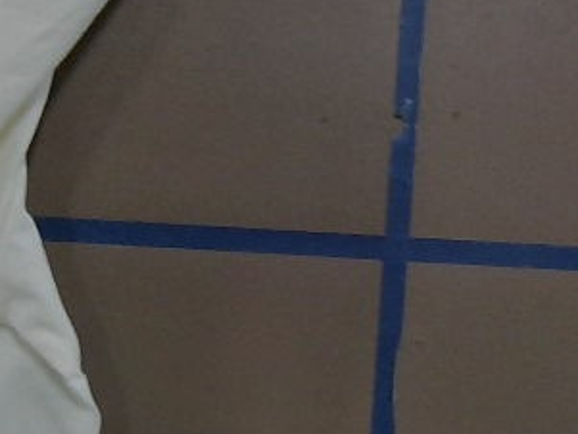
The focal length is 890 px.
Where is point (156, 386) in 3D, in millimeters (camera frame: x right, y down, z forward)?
(-54, 69, 357)

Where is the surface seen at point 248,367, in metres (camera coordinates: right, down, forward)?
(-0.016, 0.061, 0.358)

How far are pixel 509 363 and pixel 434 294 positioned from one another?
0.04m

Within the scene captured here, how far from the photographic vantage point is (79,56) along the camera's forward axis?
373mm

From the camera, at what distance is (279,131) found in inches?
14.54

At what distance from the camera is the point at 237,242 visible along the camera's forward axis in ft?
1.19

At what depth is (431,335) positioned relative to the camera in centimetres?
35.9

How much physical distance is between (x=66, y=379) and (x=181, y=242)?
71 mm

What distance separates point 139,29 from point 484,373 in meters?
0.20

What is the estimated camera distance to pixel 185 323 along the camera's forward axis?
360 millimetres

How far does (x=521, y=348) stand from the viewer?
35.8 cm

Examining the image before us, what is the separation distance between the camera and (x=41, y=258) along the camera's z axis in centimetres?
35.6

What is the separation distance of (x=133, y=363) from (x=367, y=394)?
9.6cm

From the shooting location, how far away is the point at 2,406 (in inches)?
13.84

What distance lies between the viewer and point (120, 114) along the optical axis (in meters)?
0.37

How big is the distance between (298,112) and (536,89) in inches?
3.88

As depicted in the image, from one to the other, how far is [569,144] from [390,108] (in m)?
0.07

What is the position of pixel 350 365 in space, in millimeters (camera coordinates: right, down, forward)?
(25, 61, 357)
